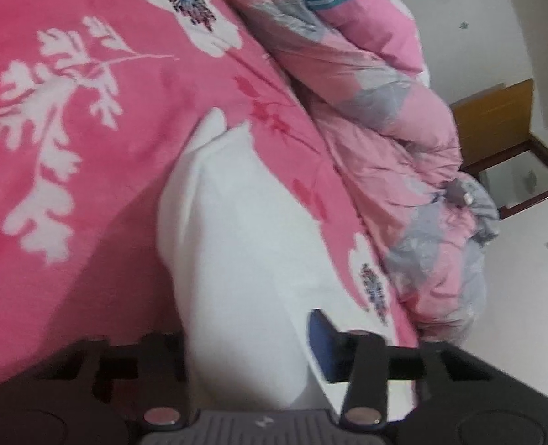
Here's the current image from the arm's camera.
the depth at pixel (489, 2)?
178.9 centimetres.
At what distance from the camera does the pink flowered bedsheet at (31, 176) appear?
10.1 centimetres.
Give the range difference of pixel (401, 321) relative to pixel (96, 21).
58.4 centimetres.
What is the distance between the camera and pixel (146, 26)?
23.5 centimetres.
How far are pixel (96, 21) and pixel (481, 275) from each other?
113.1 centimetres.
